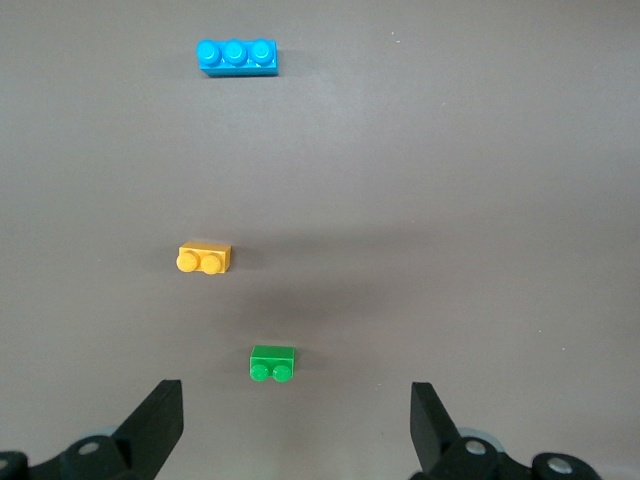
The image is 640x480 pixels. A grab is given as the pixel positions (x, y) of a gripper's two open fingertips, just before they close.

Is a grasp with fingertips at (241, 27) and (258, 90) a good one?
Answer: Yes

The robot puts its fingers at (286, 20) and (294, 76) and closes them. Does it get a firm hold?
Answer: No

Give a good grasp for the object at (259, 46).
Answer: [[238, 36], [241, 81]]

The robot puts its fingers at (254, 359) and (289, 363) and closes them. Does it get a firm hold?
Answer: No

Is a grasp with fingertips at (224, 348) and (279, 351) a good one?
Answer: No

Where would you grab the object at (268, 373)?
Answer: [[244, 361], [300, 362]]

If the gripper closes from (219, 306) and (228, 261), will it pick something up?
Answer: No

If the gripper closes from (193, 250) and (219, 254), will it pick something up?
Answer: No

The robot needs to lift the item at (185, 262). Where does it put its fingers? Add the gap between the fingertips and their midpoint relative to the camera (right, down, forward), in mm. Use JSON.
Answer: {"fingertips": [[206, 234], [206, 276]], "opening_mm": 61, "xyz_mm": [-164, 16, 544]}

